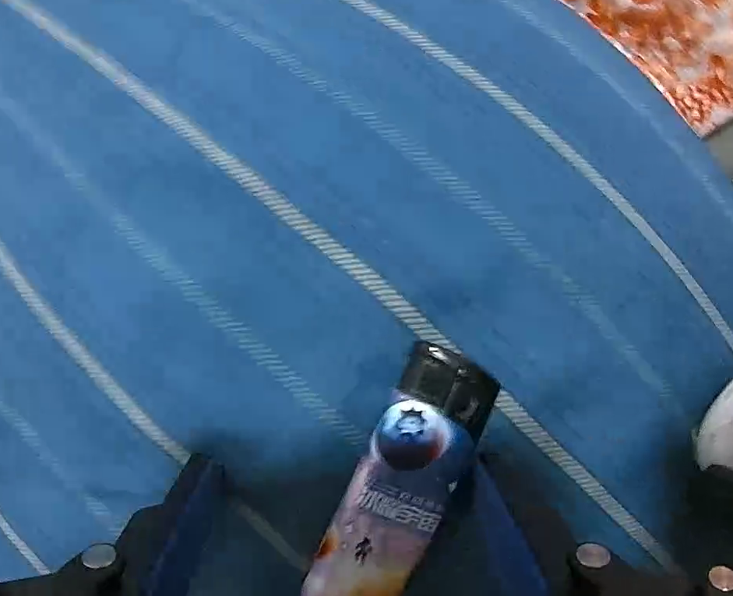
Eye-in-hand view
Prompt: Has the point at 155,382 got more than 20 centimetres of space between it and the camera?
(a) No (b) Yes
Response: (a) No

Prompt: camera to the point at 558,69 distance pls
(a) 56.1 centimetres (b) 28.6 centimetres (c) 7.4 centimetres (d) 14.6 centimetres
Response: (d) 14.6 centimetres

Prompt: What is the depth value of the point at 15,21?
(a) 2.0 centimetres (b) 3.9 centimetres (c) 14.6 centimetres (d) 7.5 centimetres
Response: (c) 14.6 centimetres

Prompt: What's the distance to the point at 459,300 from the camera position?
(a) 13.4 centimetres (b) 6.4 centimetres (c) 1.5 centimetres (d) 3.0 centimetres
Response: (a) 13.4 centimetres

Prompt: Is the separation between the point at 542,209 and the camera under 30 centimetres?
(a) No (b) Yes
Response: (b) Yes

